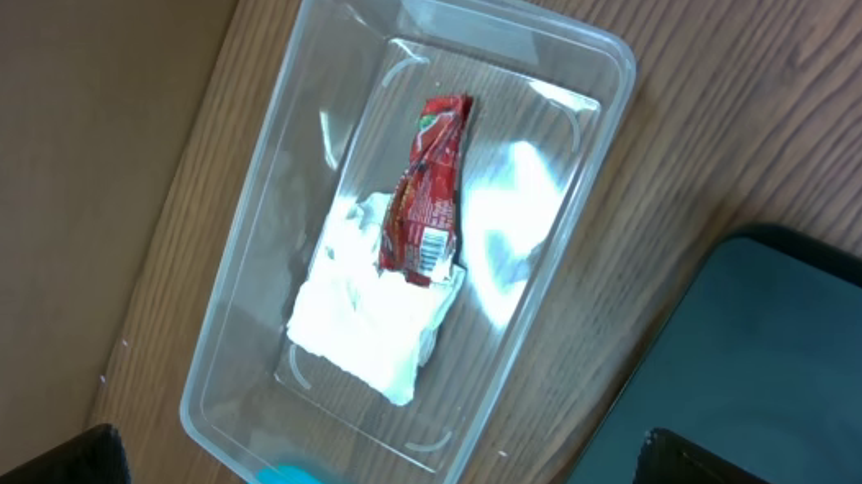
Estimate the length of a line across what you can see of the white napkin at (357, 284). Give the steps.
True span: about 11.2 cm
Endpoints: (312, 264), (441, 321)
Span in pixels = sqrt((441 - 312)^2 + (321 - 264)^2) = 141 px
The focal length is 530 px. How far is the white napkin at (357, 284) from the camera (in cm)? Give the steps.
Distance from the camera = focal length * true span / span in pixels = 530 * 11.2 / 141 = 42.1 cm
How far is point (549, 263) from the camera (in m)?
0.357
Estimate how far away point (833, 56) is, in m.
0.293
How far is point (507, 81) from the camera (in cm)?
35.8
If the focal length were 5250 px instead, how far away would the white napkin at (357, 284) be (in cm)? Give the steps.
Distance from the camera = focal length * true span / span in pixels = 5250 * 11.2 / 141 = 417.0 cm
